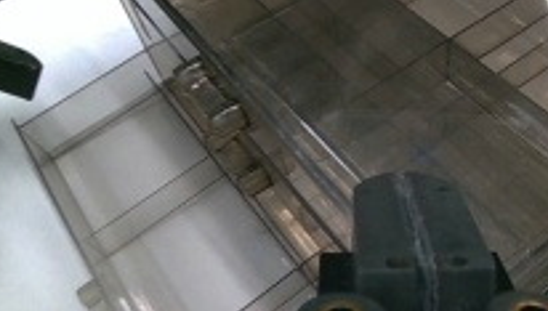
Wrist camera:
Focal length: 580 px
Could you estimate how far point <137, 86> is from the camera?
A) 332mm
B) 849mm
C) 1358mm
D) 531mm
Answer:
A
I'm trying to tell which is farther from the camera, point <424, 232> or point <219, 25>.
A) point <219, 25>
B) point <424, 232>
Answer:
A
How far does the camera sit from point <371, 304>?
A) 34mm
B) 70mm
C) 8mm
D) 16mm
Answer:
B
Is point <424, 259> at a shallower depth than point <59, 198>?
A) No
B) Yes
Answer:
B
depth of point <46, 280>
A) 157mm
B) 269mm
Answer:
B
